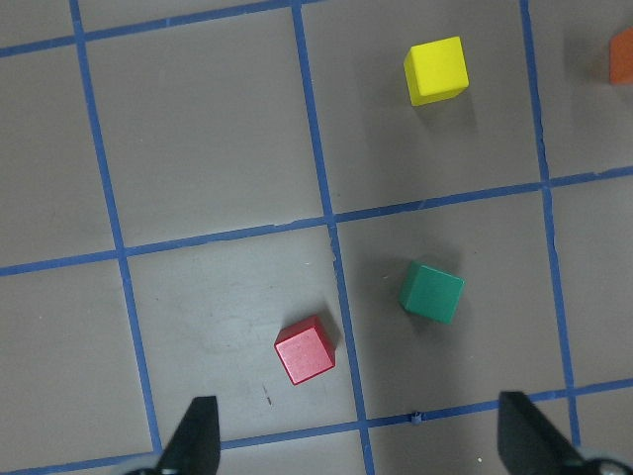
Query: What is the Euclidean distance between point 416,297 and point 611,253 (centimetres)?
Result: 23.5
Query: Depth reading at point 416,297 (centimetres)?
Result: 46.3
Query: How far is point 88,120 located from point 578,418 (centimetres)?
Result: 64.5
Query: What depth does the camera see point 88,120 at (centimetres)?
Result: 50.6
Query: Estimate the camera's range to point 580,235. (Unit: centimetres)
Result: 50.8
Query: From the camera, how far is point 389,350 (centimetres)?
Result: 52.0
